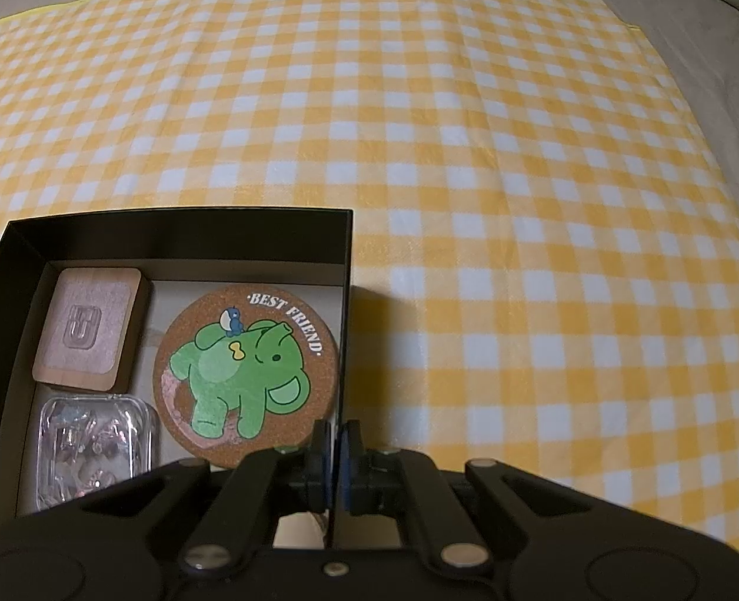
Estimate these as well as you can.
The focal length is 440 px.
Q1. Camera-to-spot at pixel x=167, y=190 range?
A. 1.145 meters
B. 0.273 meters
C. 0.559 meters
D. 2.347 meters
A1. B

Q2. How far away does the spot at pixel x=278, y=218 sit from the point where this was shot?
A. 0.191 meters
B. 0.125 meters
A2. A

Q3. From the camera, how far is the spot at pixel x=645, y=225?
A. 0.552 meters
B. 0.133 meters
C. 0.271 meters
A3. C

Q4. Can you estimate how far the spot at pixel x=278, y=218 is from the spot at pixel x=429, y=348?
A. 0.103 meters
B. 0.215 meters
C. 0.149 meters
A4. A

